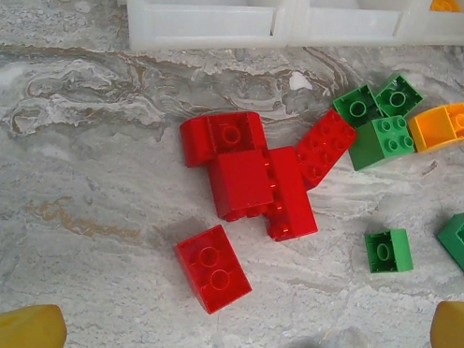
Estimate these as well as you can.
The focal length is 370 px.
If the red lego @ 209,260 were pushed directly away from the orange lego @ 443,125, would it move to the left or right in the image?
=> left
After an up-down flip of the picture, where would the red lego @ 209,260 sit relative to the orange lego @ 443,125: right or left?
=> left
Reading the picture downward from its upper edge, which comes last, the orange lego @ 443,125 or the red lego @ 209,260?
=> the red lego
